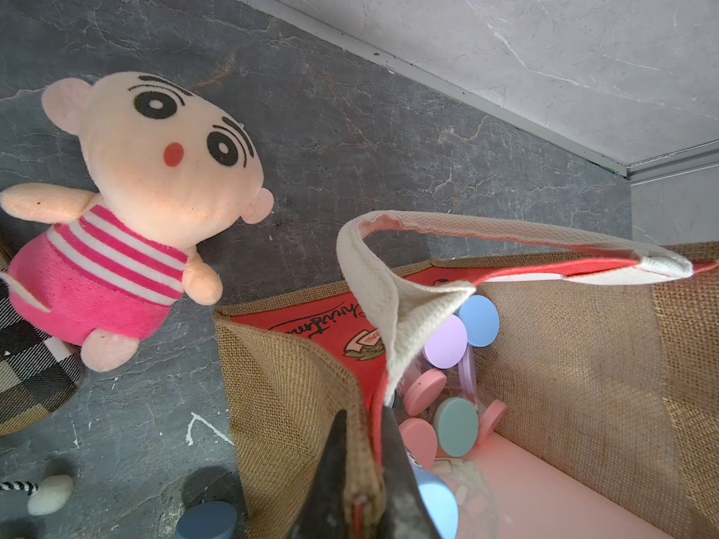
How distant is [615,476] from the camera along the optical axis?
0.708 feet

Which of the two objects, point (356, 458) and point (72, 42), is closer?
point (356, 458)

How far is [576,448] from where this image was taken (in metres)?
0.239

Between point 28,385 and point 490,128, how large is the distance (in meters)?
0.540

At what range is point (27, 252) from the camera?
7.25 inches

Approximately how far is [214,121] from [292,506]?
0.248m

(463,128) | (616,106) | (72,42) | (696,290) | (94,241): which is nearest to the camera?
(696,290)

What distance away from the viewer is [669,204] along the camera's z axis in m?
0.586

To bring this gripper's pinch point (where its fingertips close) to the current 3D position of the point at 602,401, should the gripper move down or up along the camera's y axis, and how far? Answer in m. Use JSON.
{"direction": "down", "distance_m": 0.042}

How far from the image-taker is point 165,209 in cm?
19.1

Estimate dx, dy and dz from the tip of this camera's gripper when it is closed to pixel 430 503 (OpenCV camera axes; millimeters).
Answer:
(35, 66, 63)

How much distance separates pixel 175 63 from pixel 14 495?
33.3 centimetres

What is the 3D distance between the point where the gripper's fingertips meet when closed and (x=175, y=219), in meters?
0.175

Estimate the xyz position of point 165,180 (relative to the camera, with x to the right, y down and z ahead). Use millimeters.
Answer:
(-120, -52, 187)

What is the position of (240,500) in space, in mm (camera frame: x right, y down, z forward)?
(-107, 194, 280)

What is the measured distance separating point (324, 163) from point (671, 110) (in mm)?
549

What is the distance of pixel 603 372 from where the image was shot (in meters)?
0.215

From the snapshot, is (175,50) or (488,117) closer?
(175,50)

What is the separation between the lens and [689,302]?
16.4 centimetres

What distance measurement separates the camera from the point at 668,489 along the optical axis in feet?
0.617

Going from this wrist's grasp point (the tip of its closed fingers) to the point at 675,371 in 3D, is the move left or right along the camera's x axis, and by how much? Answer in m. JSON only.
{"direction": "right", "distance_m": 0.184}

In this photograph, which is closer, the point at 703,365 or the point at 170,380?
the point at 703,365

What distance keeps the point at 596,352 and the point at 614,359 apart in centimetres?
1.2

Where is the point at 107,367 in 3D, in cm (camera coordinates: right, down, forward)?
(-16.3, 5.9, 19.9)

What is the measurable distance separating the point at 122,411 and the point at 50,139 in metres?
0.206

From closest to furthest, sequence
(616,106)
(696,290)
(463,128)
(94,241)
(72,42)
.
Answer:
(696,290)
(94,241)
(72,42)
(463,128)
(616,106)

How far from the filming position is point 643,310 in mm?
184
